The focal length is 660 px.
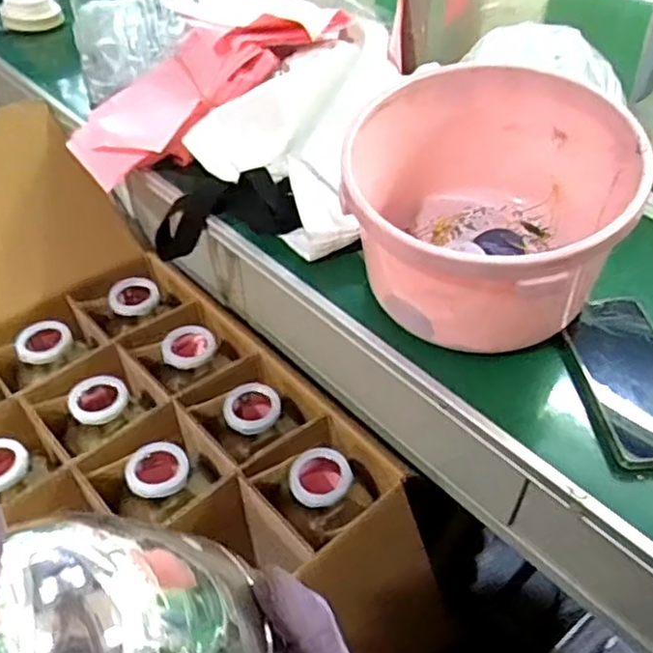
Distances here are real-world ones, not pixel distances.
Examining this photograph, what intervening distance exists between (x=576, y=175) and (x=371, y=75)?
0.254 m

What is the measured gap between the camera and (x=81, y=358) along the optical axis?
0.773m

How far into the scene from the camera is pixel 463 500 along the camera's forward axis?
62.1 centimetres

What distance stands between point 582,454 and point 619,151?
9.23 inches

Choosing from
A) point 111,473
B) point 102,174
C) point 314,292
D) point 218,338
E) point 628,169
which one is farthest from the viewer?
point 218,338

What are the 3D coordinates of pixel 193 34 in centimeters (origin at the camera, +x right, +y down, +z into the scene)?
(-15.4, -34.0, 77.8)

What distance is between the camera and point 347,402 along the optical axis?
2.310 feet

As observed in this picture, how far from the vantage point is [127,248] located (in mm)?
844

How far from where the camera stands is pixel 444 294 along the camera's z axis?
0.476m

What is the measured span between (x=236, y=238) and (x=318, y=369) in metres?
0.171

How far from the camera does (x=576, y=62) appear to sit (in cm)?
68.1

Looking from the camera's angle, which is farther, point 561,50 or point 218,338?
point 218,338

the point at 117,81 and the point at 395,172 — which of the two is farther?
the point at 117,81

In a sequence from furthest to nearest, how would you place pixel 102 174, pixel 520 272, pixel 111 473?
pixel 102 174
pixel 111 473
pixel 520 272

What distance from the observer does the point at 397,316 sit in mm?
546

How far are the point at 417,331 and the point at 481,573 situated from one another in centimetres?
42.7

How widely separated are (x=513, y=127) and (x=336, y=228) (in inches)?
7.18

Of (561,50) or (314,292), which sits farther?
(561,50)

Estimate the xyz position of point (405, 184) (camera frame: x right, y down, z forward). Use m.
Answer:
(0.075, -0.134, 0.626)

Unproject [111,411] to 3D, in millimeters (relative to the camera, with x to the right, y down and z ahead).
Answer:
(-220, 88, 679)

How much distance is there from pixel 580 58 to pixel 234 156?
373 mm

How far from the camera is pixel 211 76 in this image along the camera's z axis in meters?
0.745

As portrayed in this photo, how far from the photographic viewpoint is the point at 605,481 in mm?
478
